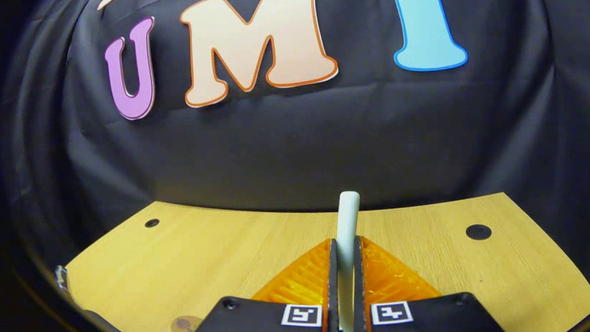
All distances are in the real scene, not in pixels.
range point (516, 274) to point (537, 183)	44.1 centimetres.
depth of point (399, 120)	44.0 centimetres.
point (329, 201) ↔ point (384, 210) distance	13.5 centimetres.
